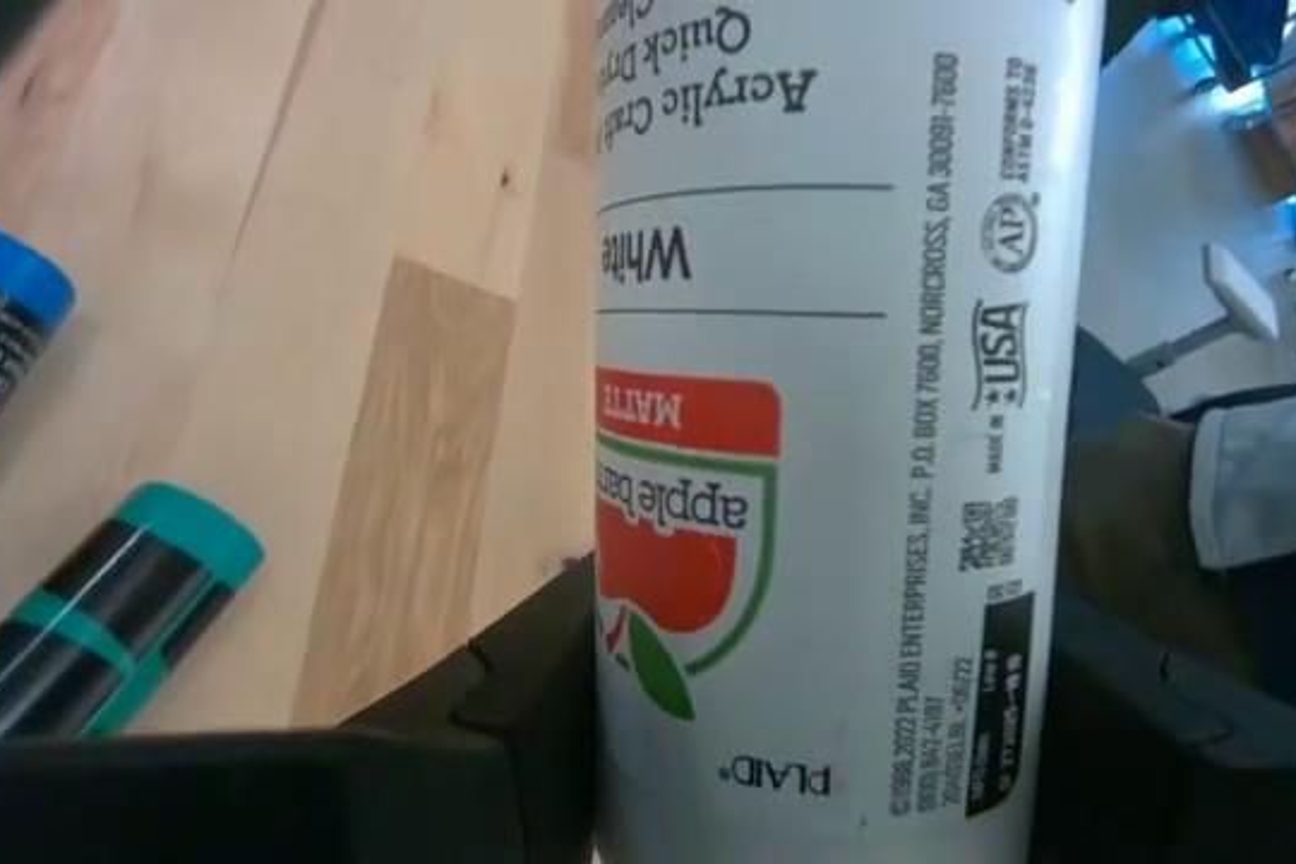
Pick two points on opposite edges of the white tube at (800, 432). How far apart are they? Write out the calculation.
Physical size ≈ 4.1 cm
Opposite edges: (601, 432), (1064, 432)
Size in pixels = 1064 − 601 = 463 px
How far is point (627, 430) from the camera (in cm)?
7.0
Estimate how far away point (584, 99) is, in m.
0.338
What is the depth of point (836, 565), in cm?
6.2
